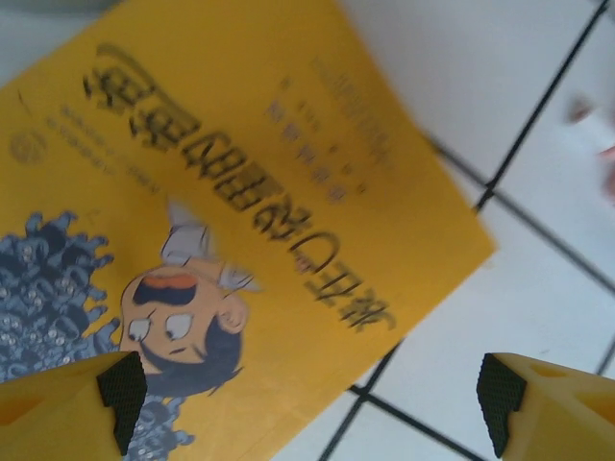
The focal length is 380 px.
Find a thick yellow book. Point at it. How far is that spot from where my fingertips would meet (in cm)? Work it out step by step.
Where the fingertips would meet: at (311, 371), depth ~ 9.4 cm
Thick yellow book: at (229, 208), depth ~ 12.5 cm
Forward = object depth - fingertip depth = 12.5 - 9.4 = 3.1 cm
Right of the fingertips ~ -2.6 cm
Down from the fingertips ~ -4.2 cm
Straight-line distance = sqrt(forward**2 + right**2 + down**2) = sqrt(3.1**2 + (-2.6)**2 + (-4.2)**2) = 5.8 cm
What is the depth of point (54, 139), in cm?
11.2
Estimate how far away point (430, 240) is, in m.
0.14
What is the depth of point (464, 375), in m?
0.16
